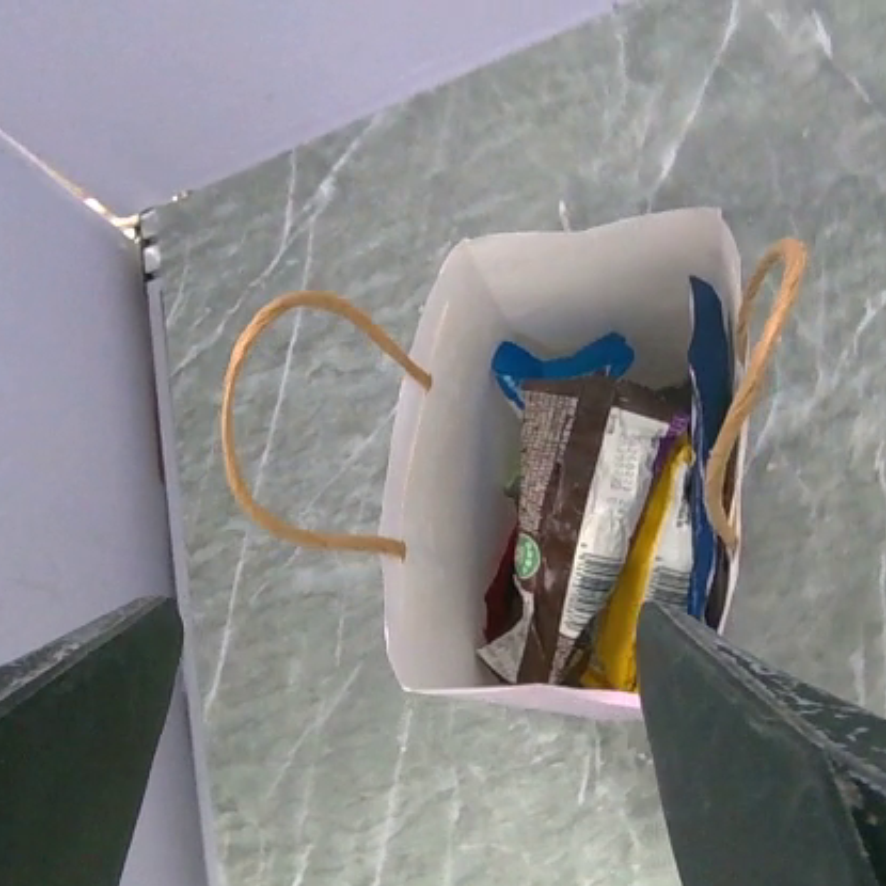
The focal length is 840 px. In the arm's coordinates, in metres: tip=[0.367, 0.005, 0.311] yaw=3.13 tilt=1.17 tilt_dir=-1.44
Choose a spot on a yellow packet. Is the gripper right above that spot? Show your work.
Yellow packet: pixel (656, 571)
Spot straight below the gripper: (550, 671)
Offset right in the picture ≈ 0.025 m
Offset up in the picture ≈ 0.042 m
Picture right, in the arm's axes = (cos(yaw), sin(yaw)) = (cos(3.13), sin(3.13)) = (-1.000, 0.012)
Picture up, in the arm's axes = (-sin(yaw), cos(yaw)) = (-0.012, -1.000)
Move = offset right · picture right + offset up · picture up = 0.025 · (-1.000, 0.012) + 0.042 · (-0.012, -1.000) = (-0.026, -0.042) m
Goal = tip + move = (0.367, 0.005) + (-0.026, -0.042) = (0.341, -0.037) m
Length of the move = √((-0.026)² + (-0.042)²) = 0.049 m
Lined up (within 0.02 m)? 0.049 ≥ 0.02, so no
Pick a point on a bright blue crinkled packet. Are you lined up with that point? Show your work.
Bright blue crinkled packet: pixel (607, 357)
Spot straight below the gripper: (550, 671)
Offset right in the picture ≈ 0.011 m
Offset up in the picture ≈ 0.129 m
Picture right, in the arm's axes = (cos(yaw), sin(yaw)) = (cos(3.13), sin(3.13)) = (-1.000, 0.012)
Picture up, in the arm's axes = (-sin(yaw), cos(yaw)) = (-0.012, -1.000)
Move = offset right · picture right + offset up · picture up = 0.011 · (-1.000, 0.012) + 0.129 · (-0.012, -1.000) = (-0.013, -0.129) m
Goal = tip + move = (0.367, 0.005) + (-0.013, -0.129) = (0.354, -0.124) m
Length of the move = √((-0.013)² + (-0.129)²) = 0.130 m
Lined up (within 0.02 m)? 0.130 ≥ 0.02, so no
